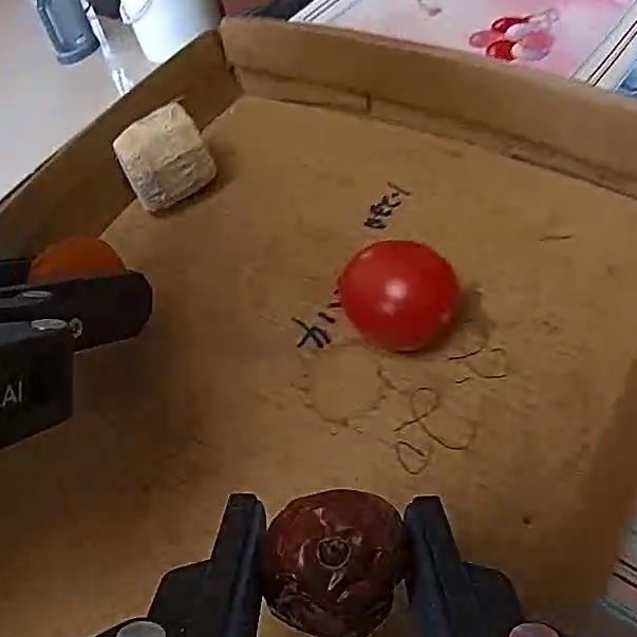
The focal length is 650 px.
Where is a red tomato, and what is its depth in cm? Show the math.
Pixel: (398, 289)
Endpoints: (359, 252), (442, 335)
Size in pixels = √((442 - 359)² + (335 - 252)²) = 117 px
Actual size ≈ 3.2 cm
Depth = focal length × actual size / size in pixels = 650 × 3.2 / 117 = 17.8 cm
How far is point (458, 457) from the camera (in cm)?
16.6
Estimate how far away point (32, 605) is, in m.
0.159
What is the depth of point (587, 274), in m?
0.193
